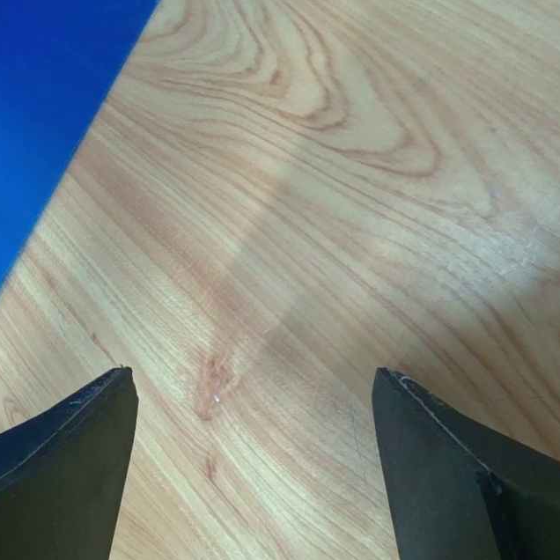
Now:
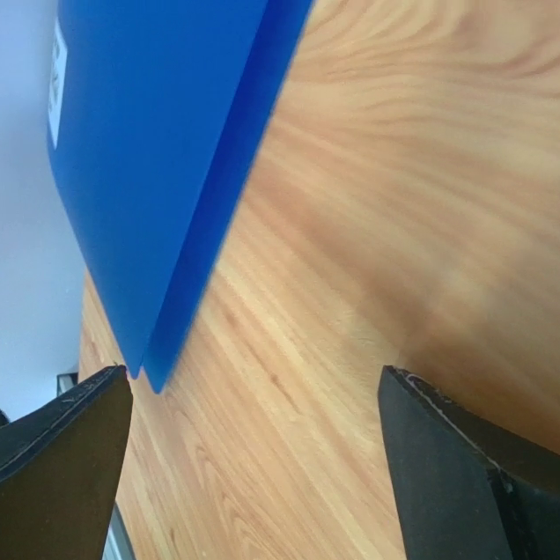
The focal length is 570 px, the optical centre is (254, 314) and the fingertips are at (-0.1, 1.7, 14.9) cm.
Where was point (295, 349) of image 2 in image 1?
[116, 312]
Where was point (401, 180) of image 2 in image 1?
[221, 185]
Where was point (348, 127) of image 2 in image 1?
[176, 131]
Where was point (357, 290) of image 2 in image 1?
[178, 267]
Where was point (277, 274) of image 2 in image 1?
[101, 244]
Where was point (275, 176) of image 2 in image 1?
[104, 157]
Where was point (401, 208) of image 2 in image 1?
[220, 208]
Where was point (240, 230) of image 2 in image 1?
[65, 198]
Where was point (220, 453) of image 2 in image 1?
[32, 405]
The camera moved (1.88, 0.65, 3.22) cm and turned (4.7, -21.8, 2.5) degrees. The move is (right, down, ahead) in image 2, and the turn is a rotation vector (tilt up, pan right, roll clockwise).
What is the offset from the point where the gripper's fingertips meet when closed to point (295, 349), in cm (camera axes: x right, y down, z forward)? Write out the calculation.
Same point in image 1: (116, 312)
Lens distortion: small
Without the rotation = (116, 312) rotated by (-4.7, 21.8, -2.5) degrees = (337, 360)
Parallax in x = 337 - 295 = 42 px
Pixels from centre = 337 - 254 = 83 px
Depth = (focal length · move right - pixels from centre · move ahead) / parallax = (570 · 1.88 - 83 · 3.22) / 42 = (1071.6 - 267.26) / 42 = 804.34 / 42 = 19.2 cm
Right of the camera = (x - centre x) · depth / focal length = (295 - 254) · 19.2 / 570 = 1.4 cm
Down from the camera = (y - centre y) · depth / focal length = (349 - 314) · 19.2 / 570 = 1.2 cm
From the fingertips = (right, down, depth) - fingertips = (1.4, 1.2, 19.2) - (-0.1, 1.7, 14.9) = (1.5, -0.5, 4.3) cm
Would closing now pinch that exact spot? no
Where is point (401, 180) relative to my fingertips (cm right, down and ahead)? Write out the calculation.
Same point in image 1: (221, 185)
Lens distortion: small
Without the rotation = (221, 185) rotated by (-4.7, 21.8, -2.5) degrees = (438, 225)
Parallax in y = 225 - 180 = 45 px
Pixels from centre = 225 - 314 = -89 px
Depth = (focal length · move down - pixels from centre · move ahead) / parallax = (570 · 0.65 - (-89) · 3.22) / 45 = (370.5 - (-286.58)) / 45 = 657.08 / 45 = 14.6 cm
Right of the camera = (x - centre x) · depth / focal length = (401 - 254) · 14.6 / 570 = 3.8 cm
Down from the camera = (y - centre y) · depth / focal length = (180 - 314) · 14.6 / 570 = -3.4 cm
From the fingertips = (right, down, depth) - fingertips = (3.8, -3.4, 14.6) - (-0.1, 1.7, 14.9) = (3.9, -5.1, -0.3) cm
Would closing now pinch that exact spot? no
